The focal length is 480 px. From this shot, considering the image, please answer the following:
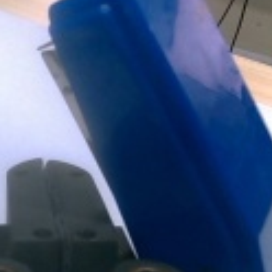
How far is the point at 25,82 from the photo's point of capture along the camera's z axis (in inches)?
10.27

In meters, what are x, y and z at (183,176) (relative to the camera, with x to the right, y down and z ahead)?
(0.006, 0.006, 0.073)

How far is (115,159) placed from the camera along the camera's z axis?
0.076 meters

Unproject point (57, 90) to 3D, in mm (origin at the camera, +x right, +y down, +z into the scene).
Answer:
(-42, -25, 260)

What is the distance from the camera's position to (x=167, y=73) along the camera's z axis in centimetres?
7.4

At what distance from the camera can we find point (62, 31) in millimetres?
74

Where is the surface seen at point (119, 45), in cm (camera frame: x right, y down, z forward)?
(-0.3, -1.3, 7.3)

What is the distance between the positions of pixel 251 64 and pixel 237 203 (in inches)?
12.71

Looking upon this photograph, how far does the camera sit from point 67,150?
222 mm

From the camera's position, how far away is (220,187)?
0.073 meters

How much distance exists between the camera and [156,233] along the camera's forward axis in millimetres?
77

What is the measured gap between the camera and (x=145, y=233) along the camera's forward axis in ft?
0.254

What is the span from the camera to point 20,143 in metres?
0.218
